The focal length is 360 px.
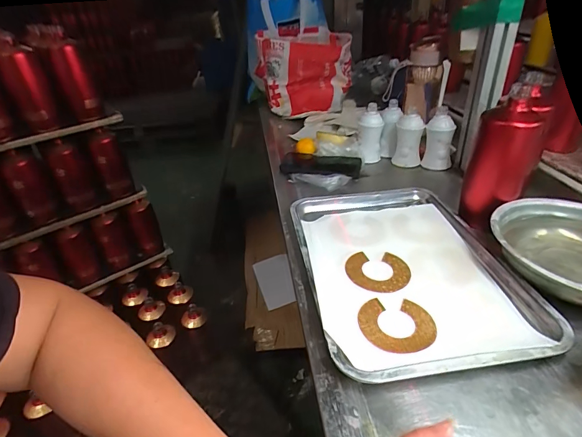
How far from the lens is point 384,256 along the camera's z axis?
0.51 metres

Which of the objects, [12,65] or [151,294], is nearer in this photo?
[12,65]

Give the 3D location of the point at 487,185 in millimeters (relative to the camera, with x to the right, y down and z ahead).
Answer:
(294, -49, 541)

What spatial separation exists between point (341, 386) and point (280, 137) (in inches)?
31.15

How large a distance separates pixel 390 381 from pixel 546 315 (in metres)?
0.21

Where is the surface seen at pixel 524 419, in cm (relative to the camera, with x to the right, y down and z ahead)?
(20.8, 17.9, 32.2)

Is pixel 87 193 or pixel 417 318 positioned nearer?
pixel 417 318

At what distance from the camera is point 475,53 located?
64.8cm

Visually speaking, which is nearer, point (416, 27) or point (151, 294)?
point (151, 294)

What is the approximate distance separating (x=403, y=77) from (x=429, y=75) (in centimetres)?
5.3

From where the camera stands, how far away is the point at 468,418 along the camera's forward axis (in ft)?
1.06

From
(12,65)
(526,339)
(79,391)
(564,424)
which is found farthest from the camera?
(12,65)

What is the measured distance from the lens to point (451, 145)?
734mm

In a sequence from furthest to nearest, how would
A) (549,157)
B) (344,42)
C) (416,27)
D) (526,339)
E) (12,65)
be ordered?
1. (416,27)
2. (344,42)
3. (12,65)
4. (549,157)
5. (526,339)

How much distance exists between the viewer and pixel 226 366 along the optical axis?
3.702 feet

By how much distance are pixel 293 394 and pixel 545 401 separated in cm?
88.0

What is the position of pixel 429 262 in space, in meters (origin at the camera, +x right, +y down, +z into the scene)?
(0.193, 0.061, 0.504)

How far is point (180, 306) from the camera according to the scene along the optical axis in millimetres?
1073

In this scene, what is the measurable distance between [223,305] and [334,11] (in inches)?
49.38

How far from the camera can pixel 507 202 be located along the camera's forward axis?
0.53m

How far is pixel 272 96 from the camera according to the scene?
3.545 ft

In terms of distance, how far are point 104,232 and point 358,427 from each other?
3.322ft

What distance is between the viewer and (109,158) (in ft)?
3.41
